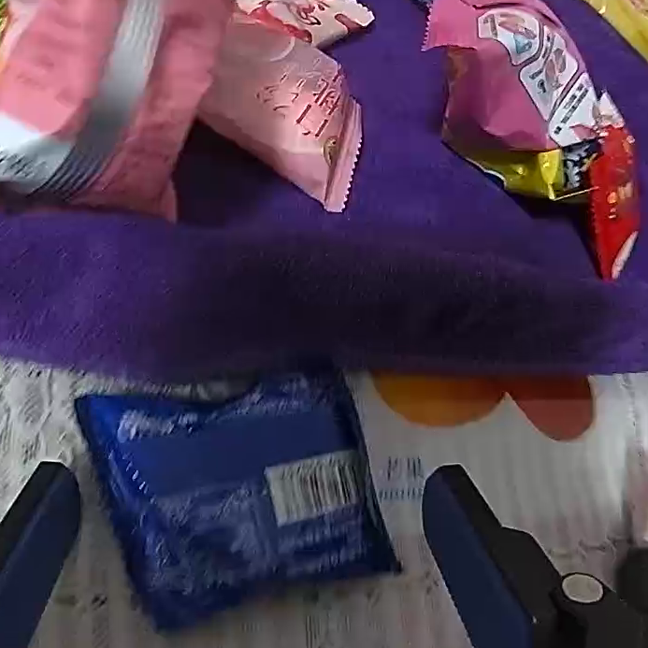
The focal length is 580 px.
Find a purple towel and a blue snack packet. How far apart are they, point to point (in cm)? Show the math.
Purple towel: pixel (167, 273), depth ≈ 11.1 cm
Blue snack packet: pixel (241, 496), depth ≈ 11.3 cm
Difference in the image plane ≈ 4.7 cm
Depth difference = 11.3 − 11.1 = 0.2 cm
Total distance = √(difference in the image plane² + depth difference²) = √(4.7² + 0.2²) = 4.7 cm
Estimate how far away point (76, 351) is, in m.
0.119
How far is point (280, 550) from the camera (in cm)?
11.1
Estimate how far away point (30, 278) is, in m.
0.108
